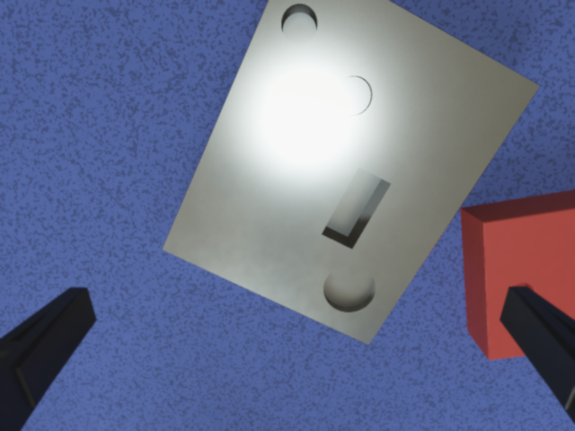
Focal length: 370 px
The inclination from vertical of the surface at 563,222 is 90 deg.
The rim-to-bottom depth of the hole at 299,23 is 1.6 cm.
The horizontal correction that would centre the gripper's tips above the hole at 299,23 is 8.2 cm.
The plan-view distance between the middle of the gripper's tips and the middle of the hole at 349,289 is 4.8 cm.
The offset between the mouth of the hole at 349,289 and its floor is 0.6 cm.
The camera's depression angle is 74 deg.
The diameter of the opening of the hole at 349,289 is 2.6 cm.
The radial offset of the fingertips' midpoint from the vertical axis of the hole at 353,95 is 5.8 cm.
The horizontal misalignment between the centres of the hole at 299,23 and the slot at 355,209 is 8.5 cm.
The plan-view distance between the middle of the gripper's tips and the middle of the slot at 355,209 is 2.7 cm.
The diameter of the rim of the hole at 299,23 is 1.5 cm.
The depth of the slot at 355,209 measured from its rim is 1.9 cm.
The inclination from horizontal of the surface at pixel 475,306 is 90 deg.
